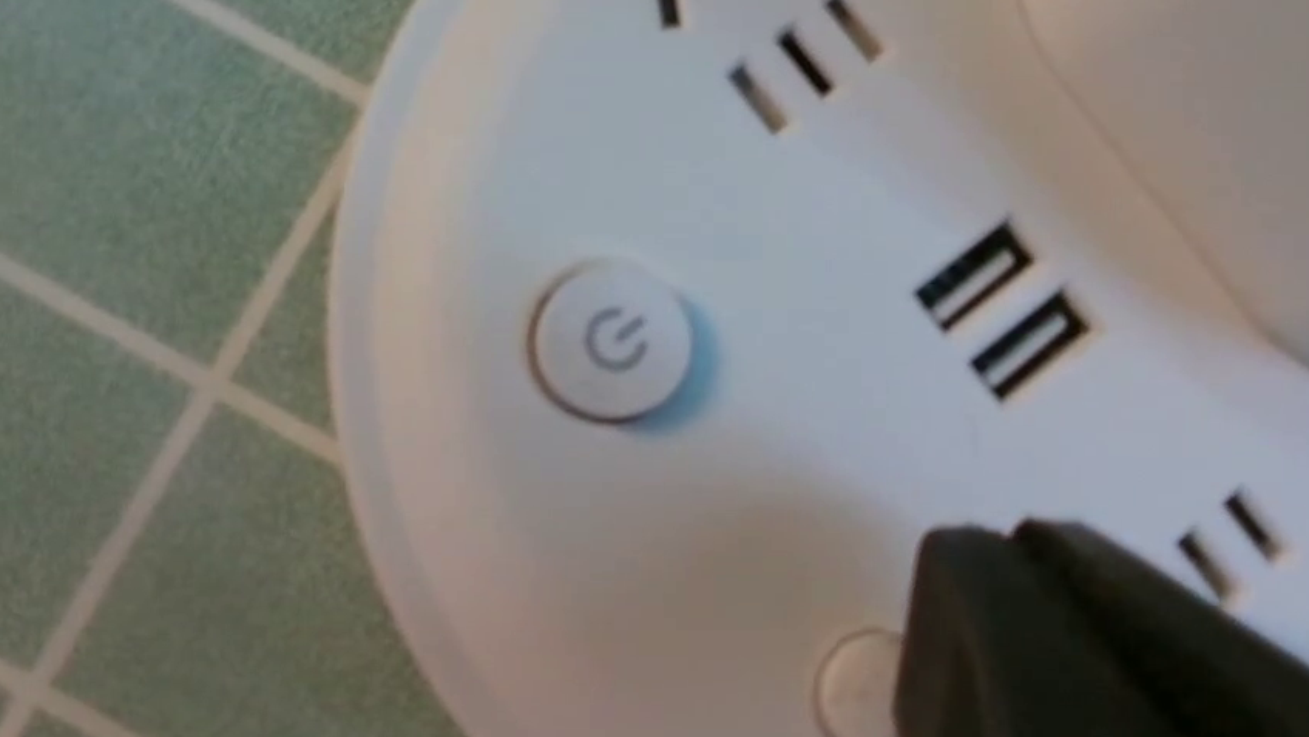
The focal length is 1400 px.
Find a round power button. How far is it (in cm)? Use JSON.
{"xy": [613, 326], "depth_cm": 12.6}
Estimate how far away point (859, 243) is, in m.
0.130
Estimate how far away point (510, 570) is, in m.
0.126
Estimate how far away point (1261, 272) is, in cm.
12.4
